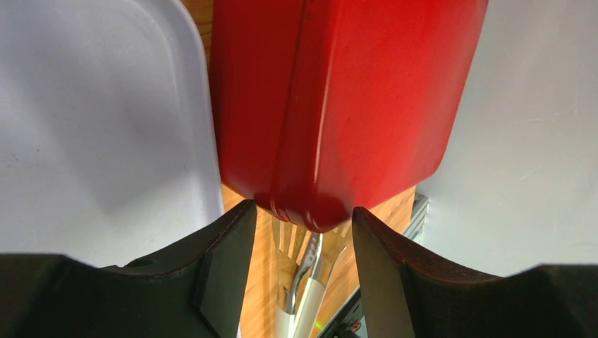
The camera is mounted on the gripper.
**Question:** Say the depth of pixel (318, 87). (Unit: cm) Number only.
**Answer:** 11.0

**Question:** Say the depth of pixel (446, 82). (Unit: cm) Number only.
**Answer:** 20.0

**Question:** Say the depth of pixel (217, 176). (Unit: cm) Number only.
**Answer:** 15.8

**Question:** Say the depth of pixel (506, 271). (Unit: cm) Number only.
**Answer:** 54.8

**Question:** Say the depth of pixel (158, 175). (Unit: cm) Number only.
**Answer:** 14.3

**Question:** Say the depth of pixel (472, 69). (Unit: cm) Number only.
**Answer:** 42.5

